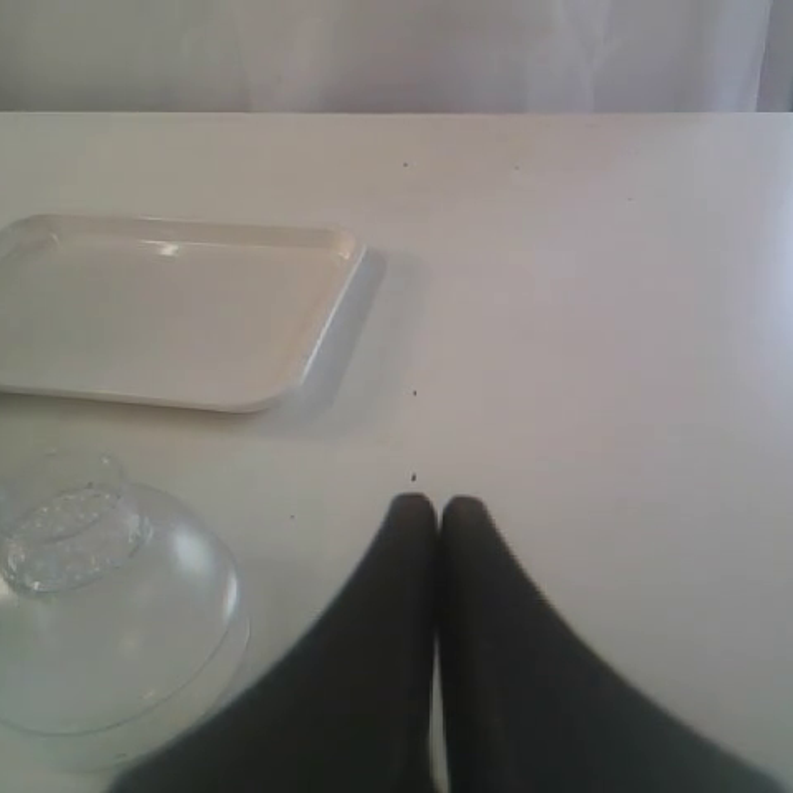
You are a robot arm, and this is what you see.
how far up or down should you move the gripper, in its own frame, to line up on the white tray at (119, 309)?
down: 60 millimetres

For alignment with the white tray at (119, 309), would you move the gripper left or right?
left

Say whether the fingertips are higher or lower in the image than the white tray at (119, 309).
lower

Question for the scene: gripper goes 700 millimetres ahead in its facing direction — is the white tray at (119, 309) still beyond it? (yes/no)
no

